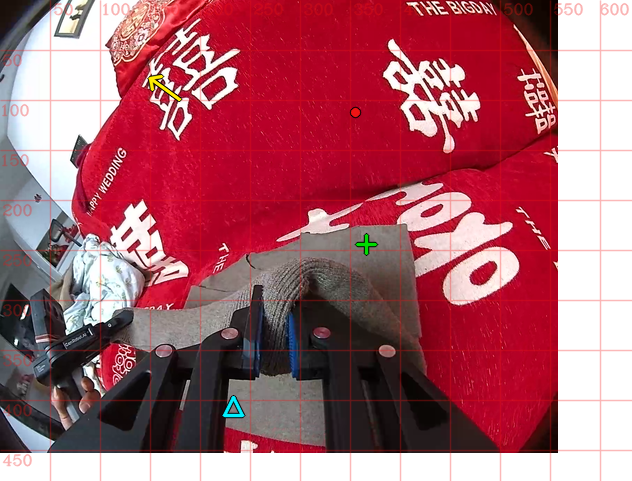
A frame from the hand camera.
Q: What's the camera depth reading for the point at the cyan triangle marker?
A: The camera is 0.211 m from the point at the cyan triangle marker.
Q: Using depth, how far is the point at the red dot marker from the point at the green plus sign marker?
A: Roughly 0.203 m in a straight line.
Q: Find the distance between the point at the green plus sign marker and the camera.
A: It's roughly 0.284 m from the lens.
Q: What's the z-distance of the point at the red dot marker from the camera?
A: About 0.272 m from the camera.
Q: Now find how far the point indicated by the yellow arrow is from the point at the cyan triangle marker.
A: 0.646 m
